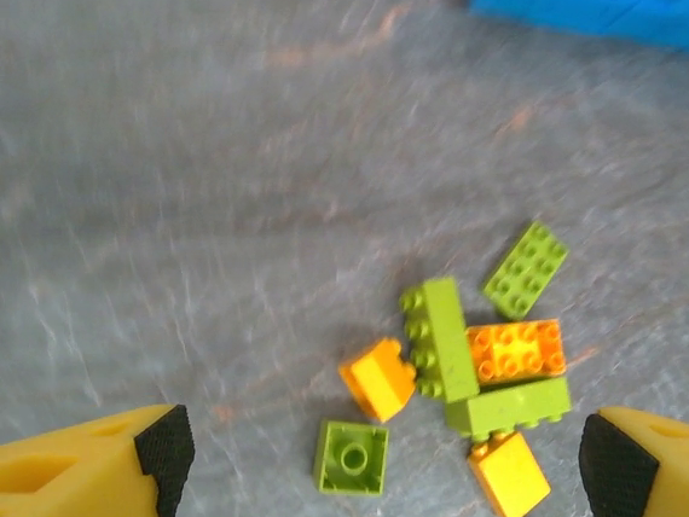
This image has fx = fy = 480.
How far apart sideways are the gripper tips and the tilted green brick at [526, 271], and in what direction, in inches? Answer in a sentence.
The arm's lateral step to align the jaws with the tilted green brick at [526, 271] is 3.5 inches to the right.
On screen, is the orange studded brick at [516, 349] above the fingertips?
Yes.
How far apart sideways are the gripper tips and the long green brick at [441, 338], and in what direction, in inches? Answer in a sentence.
The arm's lateral step to align the jaws with the long green brick at [441, 338] is 1.1 inches to the right.
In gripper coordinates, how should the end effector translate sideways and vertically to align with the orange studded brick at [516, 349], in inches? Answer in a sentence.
Aligning the claw with the orange studded brick at [516, 349] in the gripper frame takes 3.0 inches to the right and 3.9 inches down.
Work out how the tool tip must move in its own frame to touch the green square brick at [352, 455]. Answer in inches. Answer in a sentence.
Using the gripper's own axes, the move from the fingertips to the green square brick at [352, 455] is 0.7 inches to the left, 4.9 inches down and 4.0 inches forward.
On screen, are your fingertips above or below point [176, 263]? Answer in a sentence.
The fingertips appear below point [176, 263] in the photo.
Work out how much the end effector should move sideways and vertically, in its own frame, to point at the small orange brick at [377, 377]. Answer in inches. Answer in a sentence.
Aligning the claw with the small orange brick at [377, 377] in the end effector's frame takes 0.2 inches to the left and 3.3 inches down.
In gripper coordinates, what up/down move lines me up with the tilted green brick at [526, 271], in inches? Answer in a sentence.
For the arm to point straight at the tilted green brick at [526, 271], its up/down shift in the tool frame is 2.7 inches down.
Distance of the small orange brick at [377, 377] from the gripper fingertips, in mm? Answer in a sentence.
Measured from the fingertips, the small orange brick at [377, 377] is 143 millimetres away.
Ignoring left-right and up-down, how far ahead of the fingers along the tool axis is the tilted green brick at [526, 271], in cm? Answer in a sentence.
Measured along the approach axis, the fingertips are short of the tilted green brick at [526, 271] by 19.8 centimetres.
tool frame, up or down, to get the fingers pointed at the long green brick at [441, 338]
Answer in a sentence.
In gripper coordinates, pointing straight at the long green brick at [441, 338] requires the gripper to move down.
